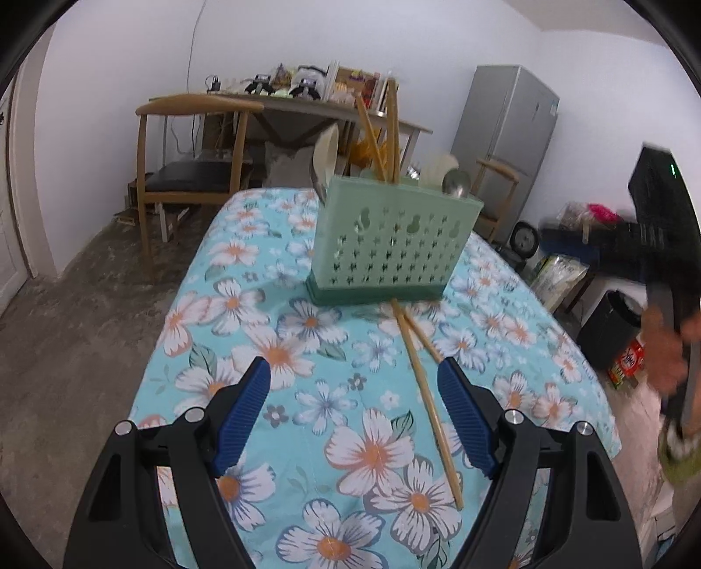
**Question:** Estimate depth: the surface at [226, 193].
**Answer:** around 769 mm

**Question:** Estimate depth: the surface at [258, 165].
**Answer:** around 1358 mm

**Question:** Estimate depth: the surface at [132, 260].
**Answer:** around 954 mm

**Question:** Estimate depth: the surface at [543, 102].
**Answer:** around 1372 mm

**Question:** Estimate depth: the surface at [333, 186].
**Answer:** around 224 mm

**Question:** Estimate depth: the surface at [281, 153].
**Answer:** around 1404 mm

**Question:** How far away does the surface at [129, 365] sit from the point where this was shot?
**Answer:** around 606 mm

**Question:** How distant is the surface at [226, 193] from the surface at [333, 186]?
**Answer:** around 710 mm

